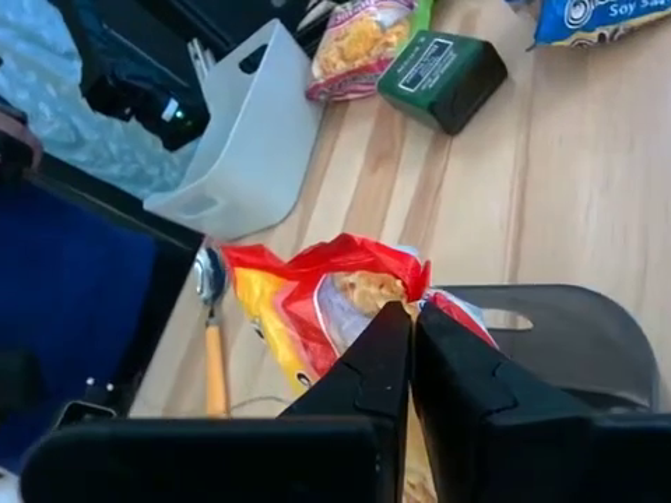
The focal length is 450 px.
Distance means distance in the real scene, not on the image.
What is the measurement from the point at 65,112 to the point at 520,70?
2.406 metres

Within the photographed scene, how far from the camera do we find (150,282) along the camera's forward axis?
86.6cm

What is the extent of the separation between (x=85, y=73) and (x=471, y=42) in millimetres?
632

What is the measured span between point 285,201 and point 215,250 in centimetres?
9.2

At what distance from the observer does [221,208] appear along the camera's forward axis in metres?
0.414

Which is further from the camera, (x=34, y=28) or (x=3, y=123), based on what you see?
(x=34, y=28)

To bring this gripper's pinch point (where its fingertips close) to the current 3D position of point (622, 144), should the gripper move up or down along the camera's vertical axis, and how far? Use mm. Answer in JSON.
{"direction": "up", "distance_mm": 71}

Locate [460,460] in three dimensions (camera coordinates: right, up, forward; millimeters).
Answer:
(19, -32, 68)

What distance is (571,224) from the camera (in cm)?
21.2

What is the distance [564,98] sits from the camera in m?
0.252

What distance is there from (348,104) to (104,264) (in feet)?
1.867

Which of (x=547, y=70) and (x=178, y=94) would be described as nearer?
(x=547, y=70)

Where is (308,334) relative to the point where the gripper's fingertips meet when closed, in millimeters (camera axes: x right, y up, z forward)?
(-27, -6, 25)

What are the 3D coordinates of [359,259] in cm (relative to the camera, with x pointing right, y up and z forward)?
(0.7, -0.2, 12.3)

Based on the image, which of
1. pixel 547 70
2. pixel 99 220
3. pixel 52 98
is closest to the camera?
pixel 547 70

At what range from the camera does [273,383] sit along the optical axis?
1.040ft

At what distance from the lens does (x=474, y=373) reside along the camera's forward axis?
6.8cm

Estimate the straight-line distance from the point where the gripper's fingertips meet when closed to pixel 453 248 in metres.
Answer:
0.160

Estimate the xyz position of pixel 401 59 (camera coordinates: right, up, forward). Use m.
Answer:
(0.050, 0.144, 0.336)

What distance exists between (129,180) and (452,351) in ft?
8.197

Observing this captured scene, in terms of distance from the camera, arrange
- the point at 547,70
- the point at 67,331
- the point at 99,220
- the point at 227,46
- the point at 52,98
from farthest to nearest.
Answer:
the point at 52,98 > the point at 99,220 > the point at 67,331 > the point at 227,46 > the point at 547,70

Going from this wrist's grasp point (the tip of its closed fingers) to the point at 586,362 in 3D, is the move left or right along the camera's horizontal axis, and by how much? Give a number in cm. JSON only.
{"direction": "right", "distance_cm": 8.2}

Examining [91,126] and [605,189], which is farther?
[91,126]

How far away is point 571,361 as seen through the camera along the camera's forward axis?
0.592ft

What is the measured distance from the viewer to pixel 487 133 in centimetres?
28.4

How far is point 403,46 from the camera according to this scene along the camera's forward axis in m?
0.350

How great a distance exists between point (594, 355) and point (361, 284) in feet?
0.378
